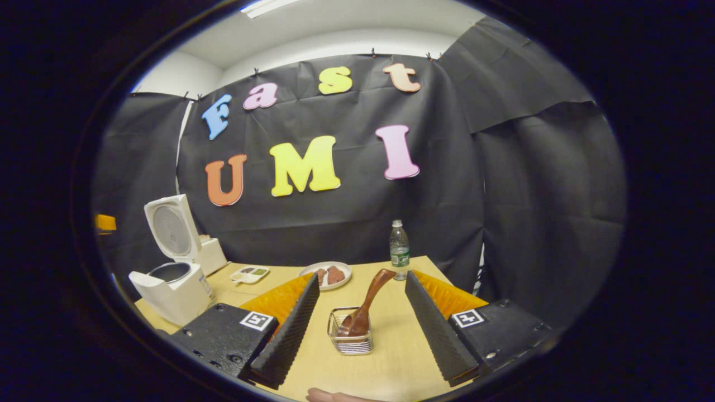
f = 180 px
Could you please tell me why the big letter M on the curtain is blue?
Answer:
It's actually yellow.
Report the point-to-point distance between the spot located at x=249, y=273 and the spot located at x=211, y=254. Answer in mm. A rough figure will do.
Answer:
Approx. 235 mm.
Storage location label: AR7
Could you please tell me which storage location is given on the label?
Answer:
The storage location given is AR7.
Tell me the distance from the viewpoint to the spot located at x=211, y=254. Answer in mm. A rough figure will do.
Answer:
Approx. 597 mm.
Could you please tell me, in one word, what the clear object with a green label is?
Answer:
Bottle
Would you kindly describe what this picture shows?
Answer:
A fisheye view shows two gripper jaws over a light wooden table with kitchen items, in front of a black curtain decorated with colorful letters.
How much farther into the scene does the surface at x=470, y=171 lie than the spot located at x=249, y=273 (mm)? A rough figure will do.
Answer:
Approx. 166 mm.
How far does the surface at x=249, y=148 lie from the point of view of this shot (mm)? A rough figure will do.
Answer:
Approx. 797 mm.
